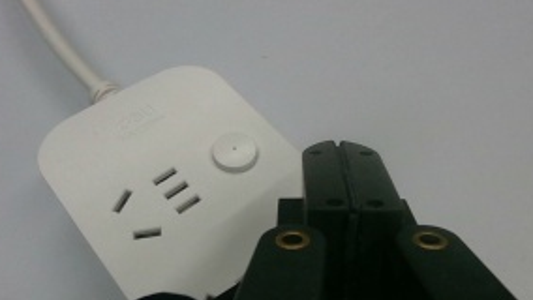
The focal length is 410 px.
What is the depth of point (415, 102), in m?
0.196
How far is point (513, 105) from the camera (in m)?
0.200
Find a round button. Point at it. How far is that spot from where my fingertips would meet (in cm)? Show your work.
Where the fingertips would meet: at (346, 202), depth ≈ 11.2 cm
Round button: at (235, 145), depth ≈ 13.3 cm
Ahead = object depth - fingertip depth = 13.3 - 11.2 = 2.1 cm
Right of the fingertips ≈ -3.4 cm
Down from the fingertips ≈ -1.8 cm
Straight-line distance = sqrt(ahead^2 + right^2 + down^2) = sqrt(2.1^2 + (-3.4)^2 + (-1.8)^2) = 4.4 cm
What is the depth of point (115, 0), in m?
0.217
